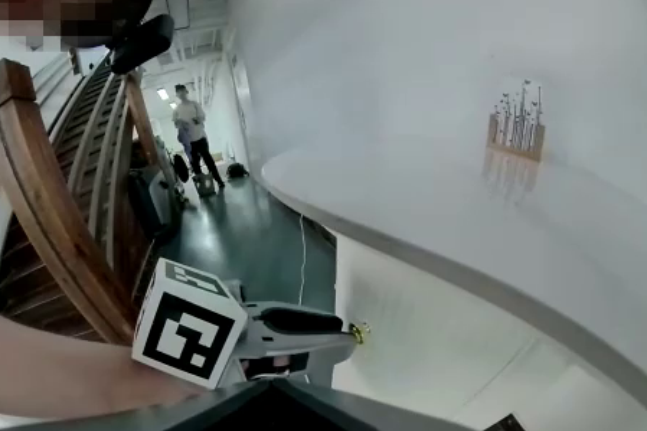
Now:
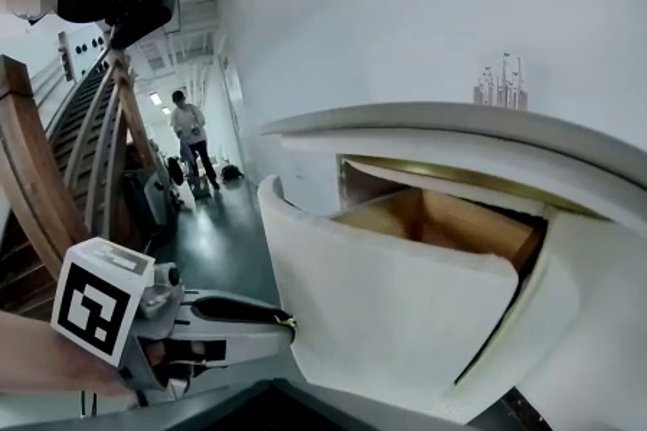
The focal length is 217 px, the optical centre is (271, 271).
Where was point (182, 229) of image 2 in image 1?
[186, 228]
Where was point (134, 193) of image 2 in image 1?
[139, 192]
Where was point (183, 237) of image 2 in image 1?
[188, 235]
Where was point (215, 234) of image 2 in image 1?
[220, 233]
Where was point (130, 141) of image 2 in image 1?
[136, 138]
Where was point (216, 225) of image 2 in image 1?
[221, 224]
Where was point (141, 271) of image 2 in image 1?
moved
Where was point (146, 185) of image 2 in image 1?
[151, 183]
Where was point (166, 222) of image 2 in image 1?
[170, 221]
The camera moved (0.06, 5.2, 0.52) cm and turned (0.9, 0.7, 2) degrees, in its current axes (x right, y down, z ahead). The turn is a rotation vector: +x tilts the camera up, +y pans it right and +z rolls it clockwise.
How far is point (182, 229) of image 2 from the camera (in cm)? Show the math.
In image 1: (186, 228)
Lens distortion: small
With the camera's turn undone = (186, 228) rotated by (-0.9, -0.7, -2) degrees = (182, 234)
Shift in y = 234 − 229 = 5 px, too small to triangulate
Depth ≈ 229.2 cm
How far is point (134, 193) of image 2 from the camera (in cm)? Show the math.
In image 1: (139, 192)
Lens distortion: too large to triangulate
Depth ≈ 168.0 cm
